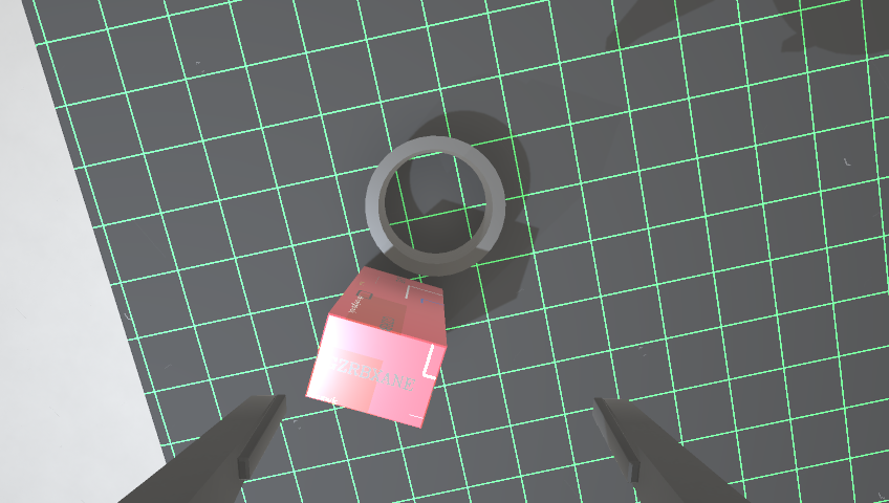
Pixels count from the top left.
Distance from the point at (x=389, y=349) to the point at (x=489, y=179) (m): 0.14
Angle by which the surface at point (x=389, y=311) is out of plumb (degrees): 0
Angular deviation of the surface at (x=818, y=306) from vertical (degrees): 90
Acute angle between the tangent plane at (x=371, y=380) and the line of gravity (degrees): 90
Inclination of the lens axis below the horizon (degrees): 82
